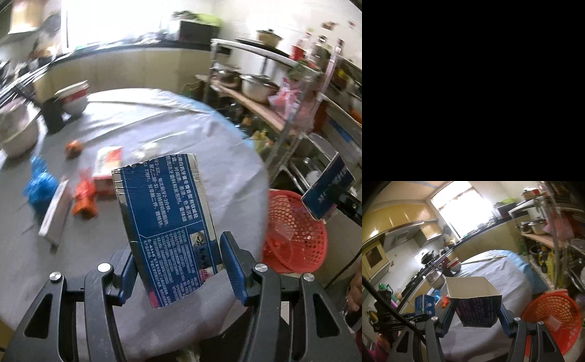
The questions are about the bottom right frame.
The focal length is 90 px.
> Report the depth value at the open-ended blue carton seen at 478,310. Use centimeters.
9.4
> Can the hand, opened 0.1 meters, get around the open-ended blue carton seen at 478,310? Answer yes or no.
Yes.
